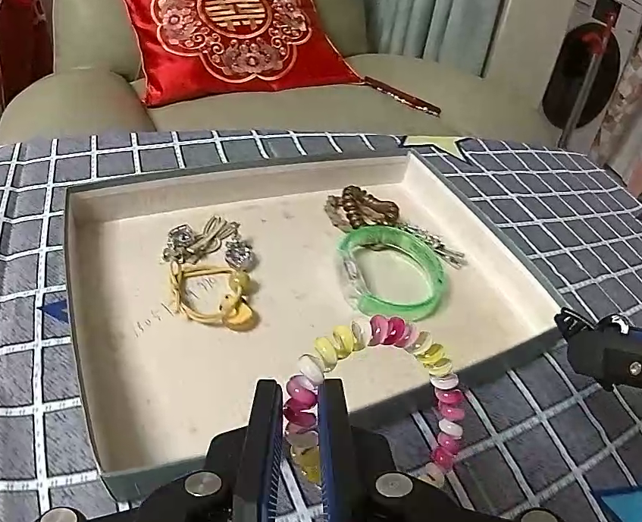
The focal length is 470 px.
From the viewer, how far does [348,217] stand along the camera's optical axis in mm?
351

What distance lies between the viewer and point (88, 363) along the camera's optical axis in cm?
21.5

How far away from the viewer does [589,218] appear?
1.525ft

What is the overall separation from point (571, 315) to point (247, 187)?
250 mm

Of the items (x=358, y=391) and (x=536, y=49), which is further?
(x=536, y=49)

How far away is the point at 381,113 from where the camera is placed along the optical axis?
766 mm

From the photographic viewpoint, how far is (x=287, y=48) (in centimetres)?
82.2

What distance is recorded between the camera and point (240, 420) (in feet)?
0.724

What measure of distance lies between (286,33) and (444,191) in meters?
0.609

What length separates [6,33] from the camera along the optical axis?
86.9 centimetres

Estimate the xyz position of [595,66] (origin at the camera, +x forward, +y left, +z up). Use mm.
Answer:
(1263, -913, 646)

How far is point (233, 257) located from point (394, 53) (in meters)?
1.100

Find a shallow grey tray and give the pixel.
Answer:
(84, 331)

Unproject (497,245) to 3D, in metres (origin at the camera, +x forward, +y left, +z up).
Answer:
(0.338, -0.134, 0.012)

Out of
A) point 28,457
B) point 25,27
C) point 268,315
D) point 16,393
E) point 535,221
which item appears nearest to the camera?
point 28,457

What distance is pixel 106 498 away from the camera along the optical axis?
0.177 metres

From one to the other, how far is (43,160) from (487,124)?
72.2 cm

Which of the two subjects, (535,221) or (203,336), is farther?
(535,221)
